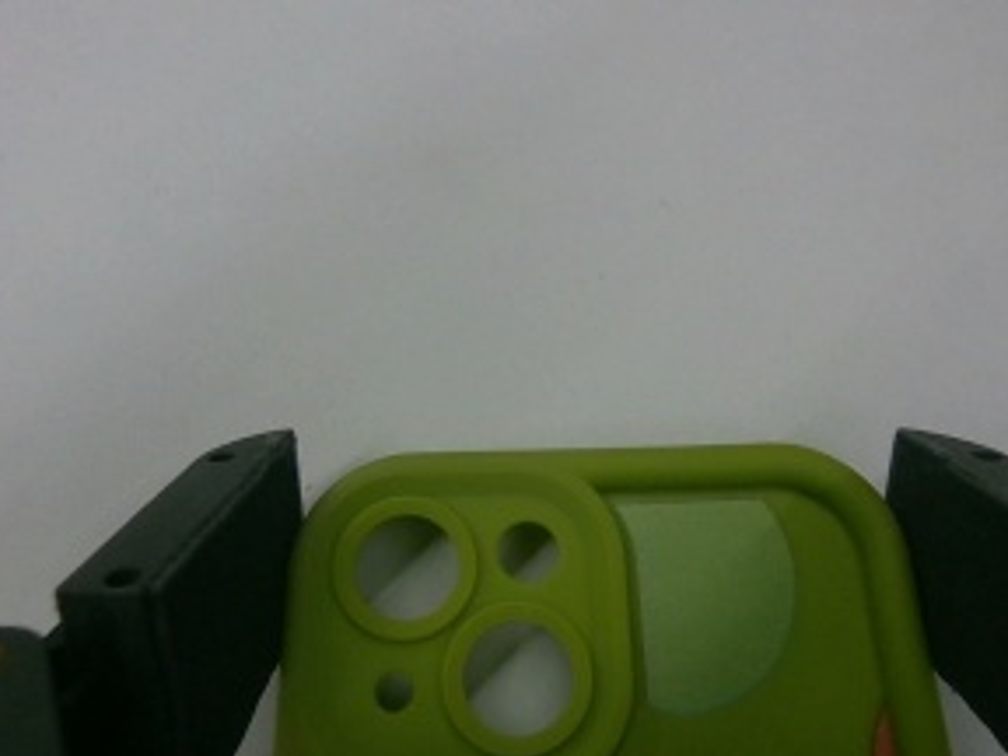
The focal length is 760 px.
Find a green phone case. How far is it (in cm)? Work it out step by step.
Pixel: (603, 656)
Edge pixels: (288, 642), (922, 642)
Size in pixels = 922 - 288 = 634 px
Real size ≈ 7.1 cm
Depth = focal length * real size / size in pixels = 760 * 7.1 / 634 = 8.5 cm
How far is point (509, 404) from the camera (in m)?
0.120
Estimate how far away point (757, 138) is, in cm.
13.9
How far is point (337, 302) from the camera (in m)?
0.127
